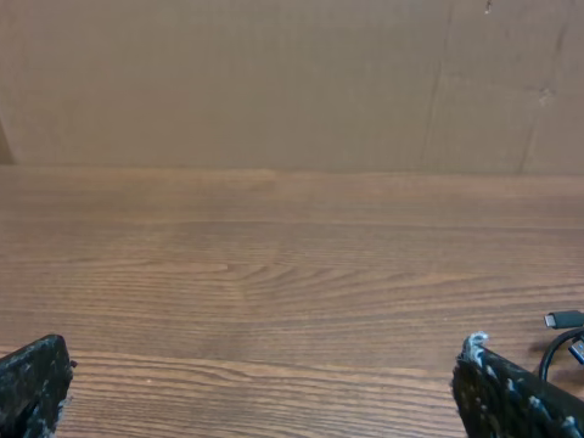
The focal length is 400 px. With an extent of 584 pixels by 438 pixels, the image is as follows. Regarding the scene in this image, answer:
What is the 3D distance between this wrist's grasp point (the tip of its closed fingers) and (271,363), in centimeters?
21.9

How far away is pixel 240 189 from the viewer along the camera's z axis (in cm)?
56.3

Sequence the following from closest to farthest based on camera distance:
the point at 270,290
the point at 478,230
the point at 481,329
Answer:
the point at 481,329, the point at 270,290, the point at 478,230

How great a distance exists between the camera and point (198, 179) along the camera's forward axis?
592 millimetres

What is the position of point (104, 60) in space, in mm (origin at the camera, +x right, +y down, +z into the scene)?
(-275, -232, 558)

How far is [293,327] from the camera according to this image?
332 mm

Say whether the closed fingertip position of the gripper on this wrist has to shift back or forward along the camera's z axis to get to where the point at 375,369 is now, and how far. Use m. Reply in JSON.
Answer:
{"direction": "forward", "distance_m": 0.203}

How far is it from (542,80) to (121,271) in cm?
58.9

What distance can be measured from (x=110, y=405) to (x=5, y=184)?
18.90 inches

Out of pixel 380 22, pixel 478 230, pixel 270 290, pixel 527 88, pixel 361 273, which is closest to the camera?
pixel 270 290

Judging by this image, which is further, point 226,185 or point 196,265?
point 226,185

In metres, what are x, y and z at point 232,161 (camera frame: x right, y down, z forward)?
(-0.095, -0.092, 0.625)

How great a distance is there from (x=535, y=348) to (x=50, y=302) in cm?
41.8

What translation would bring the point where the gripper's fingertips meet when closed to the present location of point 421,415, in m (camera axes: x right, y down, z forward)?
(0.092, 0.097, 0.171)

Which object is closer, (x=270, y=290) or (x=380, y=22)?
(x=270, y=290)

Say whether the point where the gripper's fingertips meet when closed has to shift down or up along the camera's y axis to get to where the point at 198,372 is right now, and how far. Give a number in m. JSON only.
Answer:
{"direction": "down", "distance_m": 0.081}

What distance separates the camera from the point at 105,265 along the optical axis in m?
0.403

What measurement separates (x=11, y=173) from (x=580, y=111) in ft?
2.835

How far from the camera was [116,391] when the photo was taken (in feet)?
0.900

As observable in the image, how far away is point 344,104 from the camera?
0.576 metres

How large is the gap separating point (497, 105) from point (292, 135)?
0.953 feet

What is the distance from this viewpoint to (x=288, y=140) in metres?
0.606

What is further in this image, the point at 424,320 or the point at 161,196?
the point at 161,196

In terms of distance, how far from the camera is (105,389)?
0.903 feet

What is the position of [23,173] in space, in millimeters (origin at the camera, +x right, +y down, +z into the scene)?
(-438, -75, 615)

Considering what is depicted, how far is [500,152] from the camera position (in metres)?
0.603

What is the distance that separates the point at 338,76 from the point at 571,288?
1.226 ft
